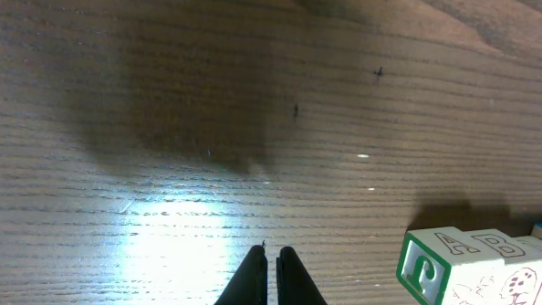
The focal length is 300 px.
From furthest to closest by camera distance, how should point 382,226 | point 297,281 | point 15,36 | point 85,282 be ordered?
point 382,226
point 85,282
point 15,36
point 297,281

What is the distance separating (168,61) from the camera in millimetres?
102

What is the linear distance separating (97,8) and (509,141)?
0.194 m

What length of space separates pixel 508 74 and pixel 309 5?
107 millimetres

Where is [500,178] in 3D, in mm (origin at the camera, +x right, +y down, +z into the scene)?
(126, 14, 160)

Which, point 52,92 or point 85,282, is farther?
point 85,282

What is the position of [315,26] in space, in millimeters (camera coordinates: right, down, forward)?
(17, -47, 111)

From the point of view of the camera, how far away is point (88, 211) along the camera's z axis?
0.357 ft

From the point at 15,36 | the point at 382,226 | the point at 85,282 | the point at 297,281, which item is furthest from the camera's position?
the point at 382,226

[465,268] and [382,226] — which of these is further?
[382,226]

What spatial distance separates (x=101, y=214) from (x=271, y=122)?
7.3 cm

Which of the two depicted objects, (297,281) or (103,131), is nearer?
(297,281)

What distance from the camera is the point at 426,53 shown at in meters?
0.127

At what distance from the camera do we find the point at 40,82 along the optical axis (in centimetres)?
9.4

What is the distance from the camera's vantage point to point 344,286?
0.152 metres

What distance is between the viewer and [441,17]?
124mm

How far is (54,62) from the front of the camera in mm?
93

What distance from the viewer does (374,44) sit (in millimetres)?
119

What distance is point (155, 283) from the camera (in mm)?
124

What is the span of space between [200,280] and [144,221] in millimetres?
37

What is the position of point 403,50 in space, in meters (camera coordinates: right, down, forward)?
(0.055, -0.042, 0.123)

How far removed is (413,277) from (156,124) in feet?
0.454

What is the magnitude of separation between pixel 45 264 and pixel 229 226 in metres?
0.070
